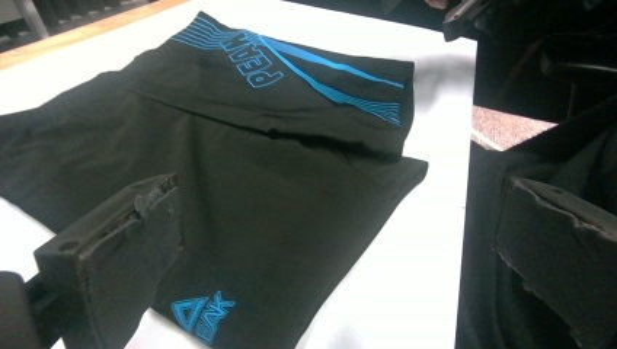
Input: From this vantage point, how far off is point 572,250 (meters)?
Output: 0.065m
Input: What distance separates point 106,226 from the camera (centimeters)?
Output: 6.2cm
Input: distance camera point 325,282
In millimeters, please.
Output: 196mm
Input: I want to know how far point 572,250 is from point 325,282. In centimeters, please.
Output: 14.7cm
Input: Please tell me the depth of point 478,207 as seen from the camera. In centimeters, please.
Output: 26.3cm
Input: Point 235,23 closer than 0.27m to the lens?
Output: no
